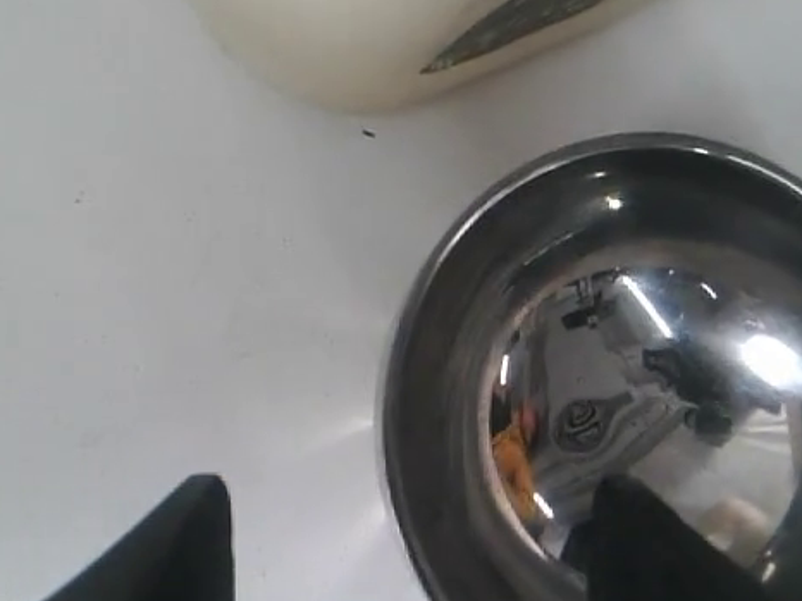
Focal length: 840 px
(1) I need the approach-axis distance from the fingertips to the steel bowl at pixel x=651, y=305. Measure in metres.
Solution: It's 0.078 metres.
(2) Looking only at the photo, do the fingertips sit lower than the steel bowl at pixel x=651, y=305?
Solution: Yes.
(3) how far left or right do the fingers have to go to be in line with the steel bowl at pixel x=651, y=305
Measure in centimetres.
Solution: I'd say 5.5 centimetres right.
